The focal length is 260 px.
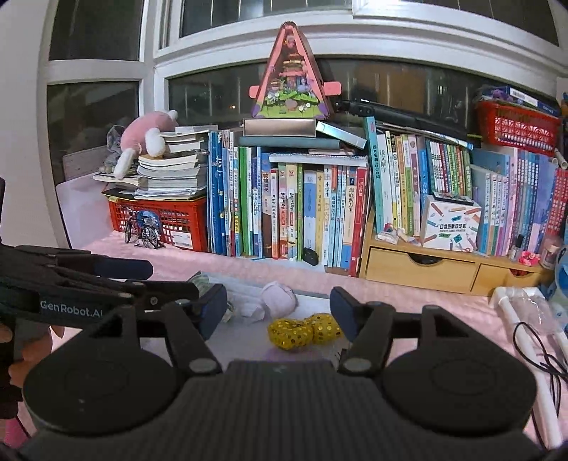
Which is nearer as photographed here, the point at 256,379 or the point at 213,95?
the point at 256,379

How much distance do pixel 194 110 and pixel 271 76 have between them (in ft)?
1.493

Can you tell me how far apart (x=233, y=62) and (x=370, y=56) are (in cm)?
38.9

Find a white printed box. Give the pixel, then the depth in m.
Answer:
(449, 223), 0.439 m

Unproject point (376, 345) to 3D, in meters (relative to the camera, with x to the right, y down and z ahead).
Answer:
(0.026, 0.033, 0.065)

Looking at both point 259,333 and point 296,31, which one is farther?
point 296,31

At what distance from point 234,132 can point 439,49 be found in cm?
54.6

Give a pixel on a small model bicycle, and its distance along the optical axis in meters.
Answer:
(141, 232), 0.659 meters

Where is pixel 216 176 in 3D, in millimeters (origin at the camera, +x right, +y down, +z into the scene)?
(-145, -111, 572)

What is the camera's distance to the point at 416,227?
0.519 meters

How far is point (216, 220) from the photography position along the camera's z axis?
613 millimetres

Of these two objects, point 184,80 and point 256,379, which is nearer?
point 256,379

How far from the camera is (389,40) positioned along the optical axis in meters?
0.493

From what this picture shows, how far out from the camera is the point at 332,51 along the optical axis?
55.9cm

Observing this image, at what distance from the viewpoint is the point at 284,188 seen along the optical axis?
568mm

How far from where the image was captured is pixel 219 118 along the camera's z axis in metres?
0.855

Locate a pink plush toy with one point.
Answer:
(146,138)

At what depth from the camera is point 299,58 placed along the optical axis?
1.698ft

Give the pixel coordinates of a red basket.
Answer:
(518, 124)

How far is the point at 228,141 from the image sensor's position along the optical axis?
535mm

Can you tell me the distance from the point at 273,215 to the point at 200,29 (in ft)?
2.481
